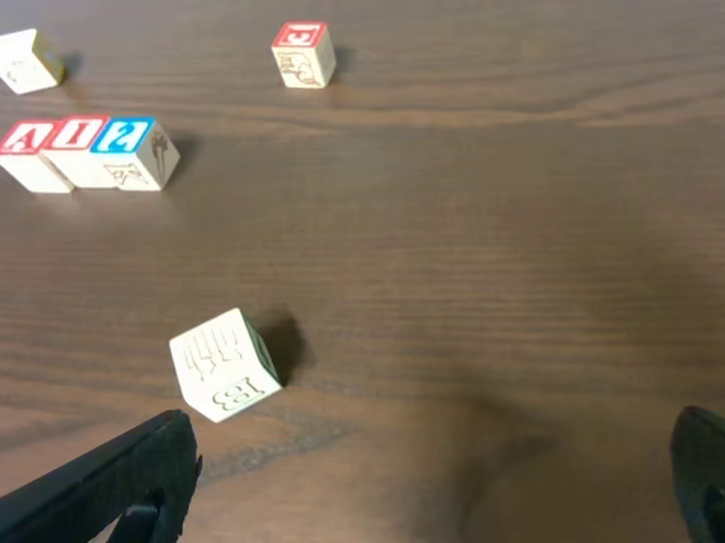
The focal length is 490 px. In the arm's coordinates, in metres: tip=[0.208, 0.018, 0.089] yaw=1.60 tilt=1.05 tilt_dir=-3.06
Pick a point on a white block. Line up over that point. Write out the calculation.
White block: at (304, 53)
Where the gripper would land: (454, 526)
Gap right in the image ≈ -0.085 m
Gap up in the image ≈ 0.266 m
Image right, in the arm's axes = (cos(yaw), sin(yaw)) = (cos(1.60), sin(1.60)) = (-0.029, 1.000)
Image up, in the arm's axes = (-sin(yaw), cos(yaw)) = (-1.000, -0.029)
Move = gap right × image right + gap up × image up = -0.085 × (-0.029, 1.000) + 0.266 × (-1.000, -0.029) = (-0.264, -0.093) m
Goal = tip + move = (0.208, 0.018) + (-0.264, -0.093) = (-0.056, -0.075) m
Length of the move = √((-0.264)² + (-0.093)²) = 0.280 m
Lined up to begin with (within 0.02 m)? 0.280 ≥ 0.02, so no
